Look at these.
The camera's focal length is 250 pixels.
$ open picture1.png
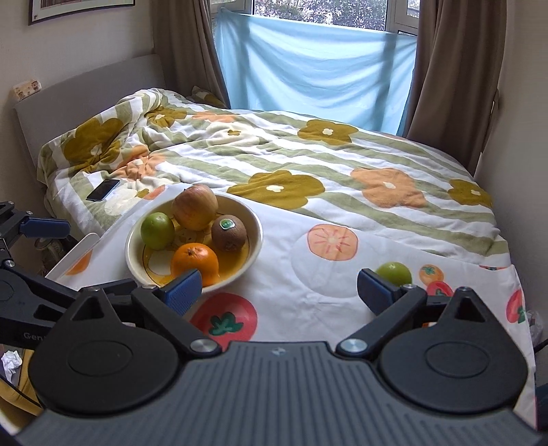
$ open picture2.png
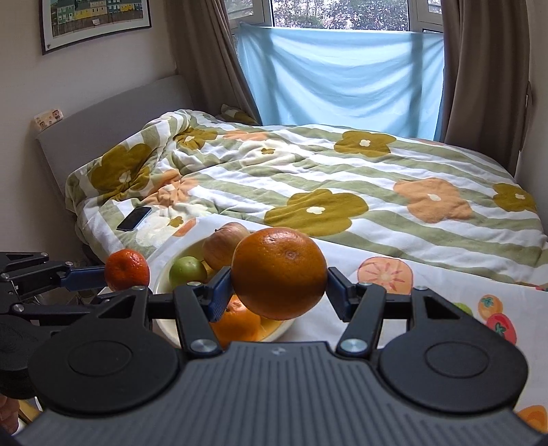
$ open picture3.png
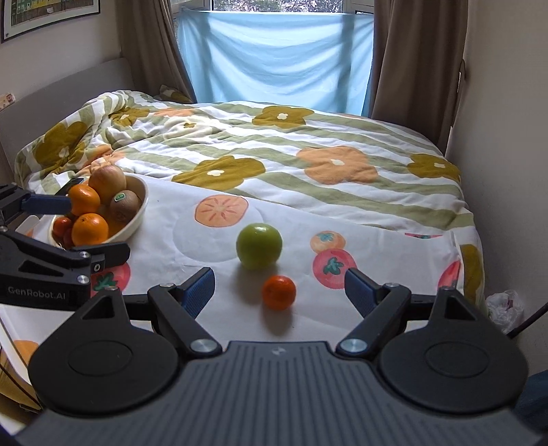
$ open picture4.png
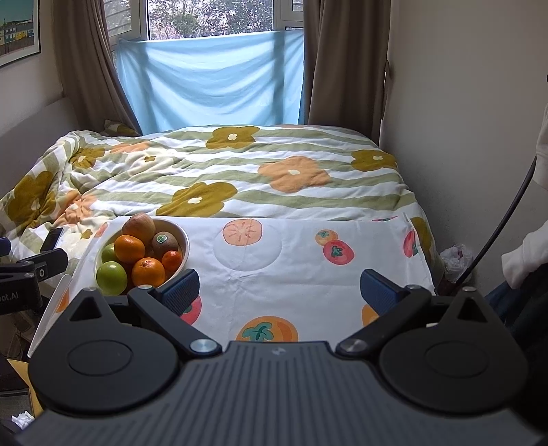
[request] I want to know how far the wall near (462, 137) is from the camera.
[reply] 76.0 cm.
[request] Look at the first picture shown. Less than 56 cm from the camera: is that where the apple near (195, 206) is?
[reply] Yes.
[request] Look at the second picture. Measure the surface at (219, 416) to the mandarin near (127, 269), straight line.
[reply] 16.2 cm.
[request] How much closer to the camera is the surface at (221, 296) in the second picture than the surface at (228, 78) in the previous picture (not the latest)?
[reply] 142.1 cm.
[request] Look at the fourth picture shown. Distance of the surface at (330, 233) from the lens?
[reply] 51.1 cm.
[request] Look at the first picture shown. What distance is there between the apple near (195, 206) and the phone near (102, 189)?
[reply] 67.9 cm.
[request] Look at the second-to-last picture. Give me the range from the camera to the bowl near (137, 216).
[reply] 32.1 cm.
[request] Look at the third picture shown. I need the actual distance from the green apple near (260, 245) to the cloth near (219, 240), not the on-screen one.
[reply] 8.2 cm.
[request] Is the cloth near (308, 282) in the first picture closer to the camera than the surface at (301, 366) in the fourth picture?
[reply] No.
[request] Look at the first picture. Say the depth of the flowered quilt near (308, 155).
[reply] 100.0 cm.
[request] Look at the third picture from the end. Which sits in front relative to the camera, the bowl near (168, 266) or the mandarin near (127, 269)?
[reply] The mandarin.
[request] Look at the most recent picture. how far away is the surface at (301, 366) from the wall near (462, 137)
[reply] 105.0 cm.
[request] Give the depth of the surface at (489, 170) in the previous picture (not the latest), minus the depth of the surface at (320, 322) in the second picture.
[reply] 46.3 cm.
